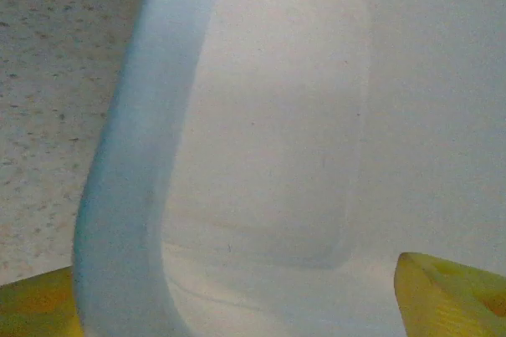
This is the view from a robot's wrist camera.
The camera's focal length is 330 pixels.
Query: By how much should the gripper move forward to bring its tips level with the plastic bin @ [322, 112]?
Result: Close to 16.8 centimeters.
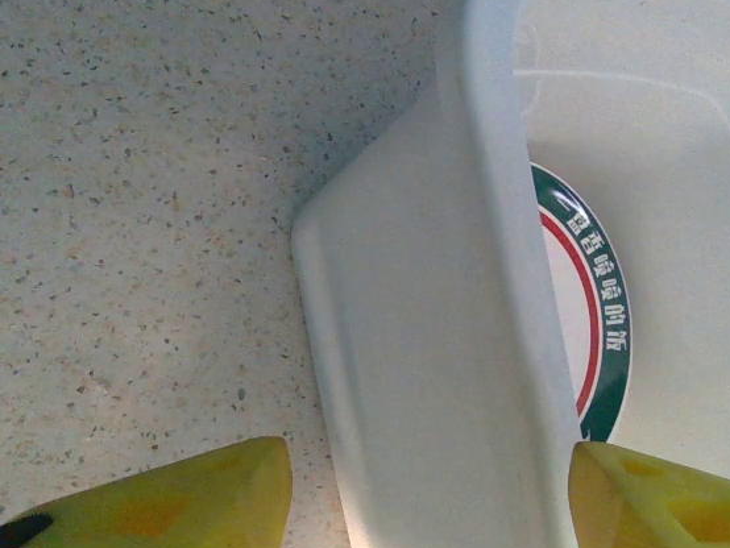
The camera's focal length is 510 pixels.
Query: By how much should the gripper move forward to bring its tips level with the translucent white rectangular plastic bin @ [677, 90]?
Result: Close to 18.0 centimeters.
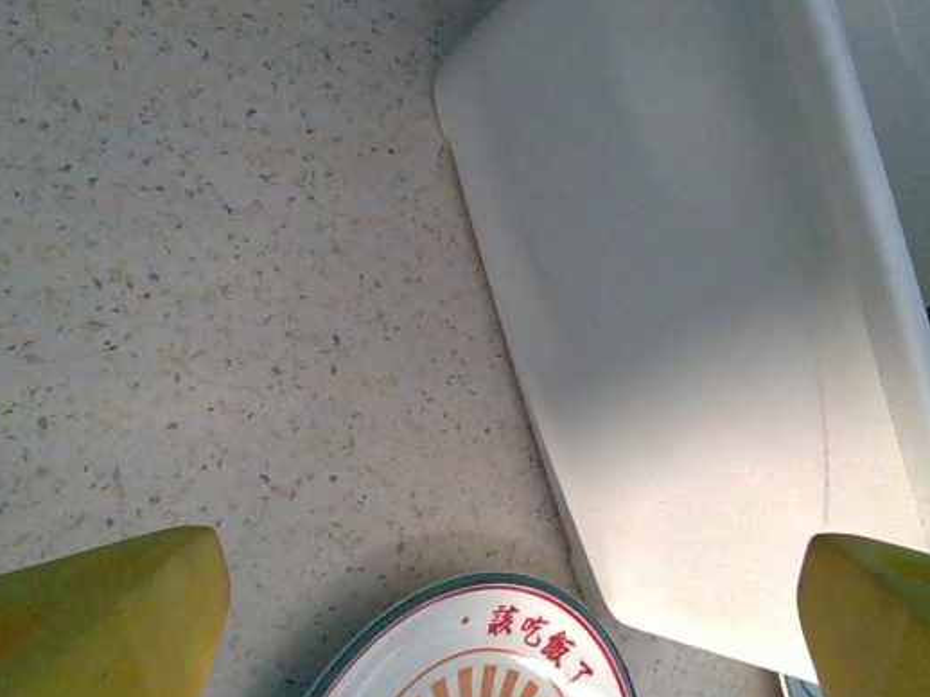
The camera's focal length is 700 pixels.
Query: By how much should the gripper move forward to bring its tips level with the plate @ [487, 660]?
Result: Close to 11.6 centimeters.
